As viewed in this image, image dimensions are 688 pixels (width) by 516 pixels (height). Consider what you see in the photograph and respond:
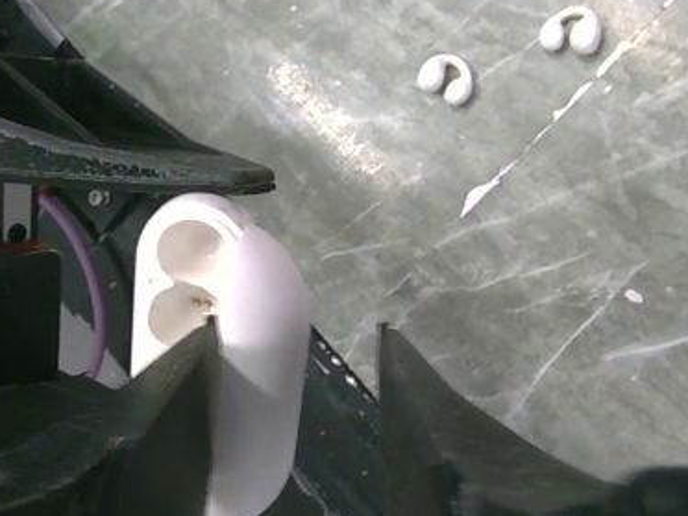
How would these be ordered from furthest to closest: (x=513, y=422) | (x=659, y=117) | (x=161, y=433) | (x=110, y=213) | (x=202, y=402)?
(x=110, y=213), (x=513, y=422), (x=659, y=117), (x=202, y=402), (x=161, y=433)

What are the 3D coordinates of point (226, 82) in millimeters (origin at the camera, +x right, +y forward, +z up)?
(-69, 424, 103)

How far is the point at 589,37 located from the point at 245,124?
192 mm

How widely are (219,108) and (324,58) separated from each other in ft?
0.239

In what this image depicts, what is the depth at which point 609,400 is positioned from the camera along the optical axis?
0.348 meters

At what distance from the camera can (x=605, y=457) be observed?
350 mm

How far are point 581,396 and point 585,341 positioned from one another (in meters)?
0.027

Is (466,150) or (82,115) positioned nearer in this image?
(82,115)

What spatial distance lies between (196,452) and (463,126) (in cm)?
28.2

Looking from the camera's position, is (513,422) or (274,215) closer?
(513,422)

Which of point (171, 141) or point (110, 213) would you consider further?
point (110, 213)

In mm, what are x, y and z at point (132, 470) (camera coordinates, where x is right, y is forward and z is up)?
(-24, 82, -24)

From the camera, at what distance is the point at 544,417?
0.361 meters

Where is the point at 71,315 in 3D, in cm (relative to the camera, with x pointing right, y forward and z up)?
(-18.1, 47.6, -3.8)

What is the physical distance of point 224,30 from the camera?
0.422m

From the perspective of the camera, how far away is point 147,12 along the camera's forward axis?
44.5cm

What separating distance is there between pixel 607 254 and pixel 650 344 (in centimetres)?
4.6

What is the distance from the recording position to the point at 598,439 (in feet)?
1.151

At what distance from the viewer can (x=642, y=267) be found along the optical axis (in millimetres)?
339

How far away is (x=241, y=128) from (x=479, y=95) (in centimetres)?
13.9

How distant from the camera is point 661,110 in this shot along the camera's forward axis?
1.086ft

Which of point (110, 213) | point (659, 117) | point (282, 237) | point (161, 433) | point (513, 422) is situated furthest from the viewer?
point (110, 213)

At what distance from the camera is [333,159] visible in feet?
1.306
